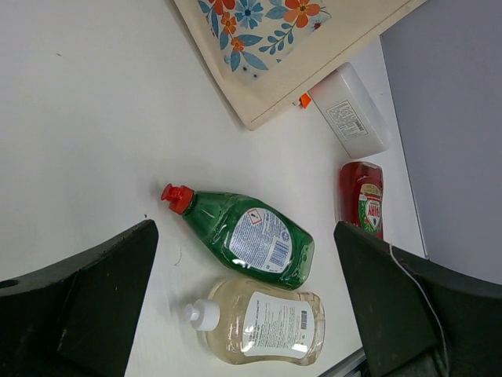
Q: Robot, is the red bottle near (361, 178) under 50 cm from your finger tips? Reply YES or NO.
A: YES
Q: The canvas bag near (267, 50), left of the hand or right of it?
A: Should be right.
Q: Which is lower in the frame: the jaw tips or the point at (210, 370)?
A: The point at (210, 370) is lower in the frame.
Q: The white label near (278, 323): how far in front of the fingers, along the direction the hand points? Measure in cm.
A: Approx. 2.9 cm.
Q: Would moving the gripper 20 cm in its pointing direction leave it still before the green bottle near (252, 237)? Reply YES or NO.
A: NO
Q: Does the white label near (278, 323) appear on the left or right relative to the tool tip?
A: Right!
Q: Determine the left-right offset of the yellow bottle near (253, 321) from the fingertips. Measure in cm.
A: Best guess: 0.3 cm to the right.
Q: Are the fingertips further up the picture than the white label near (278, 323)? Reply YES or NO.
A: YES.
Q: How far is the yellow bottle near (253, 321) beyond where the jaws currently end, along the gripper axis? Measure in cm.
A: About 2.5 cm, forward only.
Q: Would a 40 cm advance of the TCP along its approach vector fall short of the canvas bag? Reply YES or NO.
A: NO
